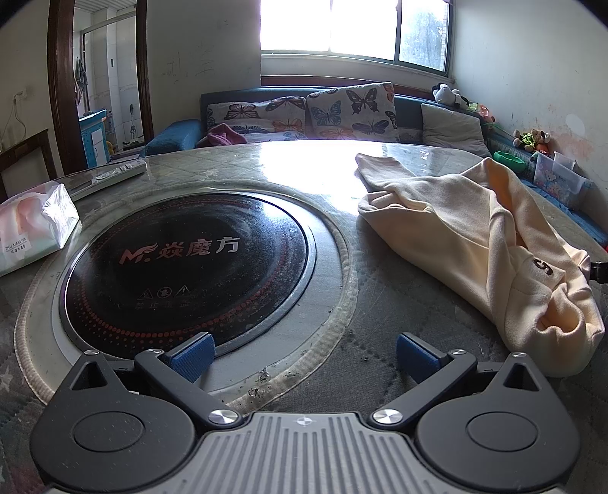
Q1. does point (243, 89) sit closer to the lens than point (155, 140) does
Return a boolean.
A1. False

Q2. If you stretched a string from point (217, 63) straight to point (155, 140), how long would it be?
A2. 0.88 m

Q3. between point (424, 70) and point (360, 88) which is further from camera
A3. Point (424, 70)

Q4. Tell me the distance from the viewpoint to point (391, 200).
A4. 0.27 m

